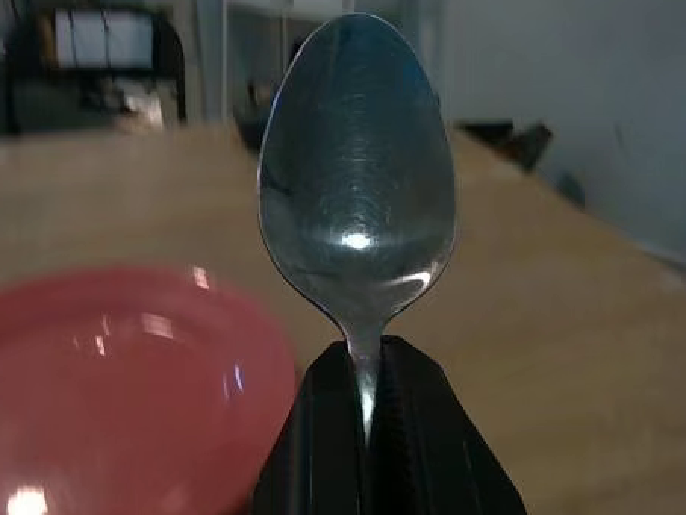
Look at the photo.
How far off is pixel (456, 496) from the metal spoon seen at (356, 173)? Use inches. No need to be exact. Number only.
3
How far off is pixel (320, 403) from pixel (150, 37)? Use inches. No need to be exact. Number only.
55
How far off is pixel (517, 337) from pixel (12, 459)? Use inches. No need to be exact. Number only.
10
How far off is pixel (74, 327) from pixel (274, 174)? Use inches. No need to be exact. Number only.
10
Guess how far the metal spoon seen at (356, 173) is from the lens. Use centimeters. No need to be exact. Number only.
12
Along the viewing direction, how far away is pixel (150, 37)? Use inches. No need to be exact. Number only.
52
